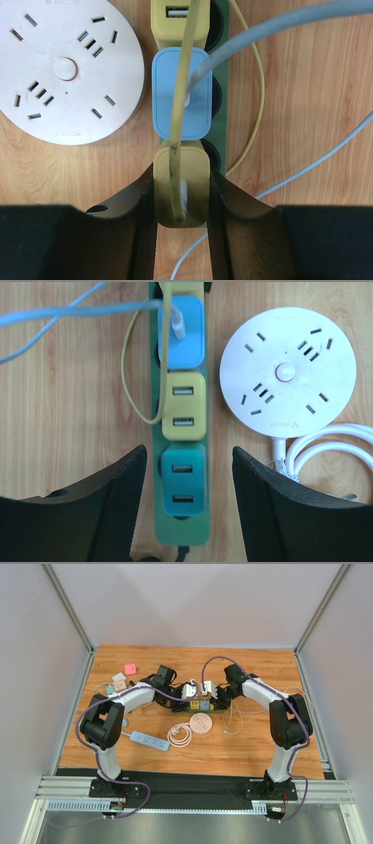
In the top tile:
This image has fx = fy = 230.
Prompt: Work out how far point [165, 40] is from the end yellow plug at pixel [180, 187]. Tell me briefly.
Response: roughly 6.6 cm

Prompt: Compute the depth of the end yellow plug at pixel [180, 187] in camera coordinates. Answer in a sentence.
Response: It's about 10.5 cm away.

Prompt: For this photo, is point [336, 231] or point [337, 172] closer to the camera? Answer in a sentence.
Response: The closer one is point [336, 231].

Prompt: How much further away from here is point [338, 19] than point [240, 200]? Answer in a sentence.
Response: The gap is 9.3 cm.

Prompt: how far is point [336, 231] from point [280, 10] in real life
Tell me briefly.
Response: 18.9 cm

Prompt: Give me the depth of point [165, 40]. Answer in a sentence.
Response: It's 9.8 cm away.

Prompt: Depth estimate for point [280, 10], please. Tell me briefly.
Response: Around 17.4 cm.

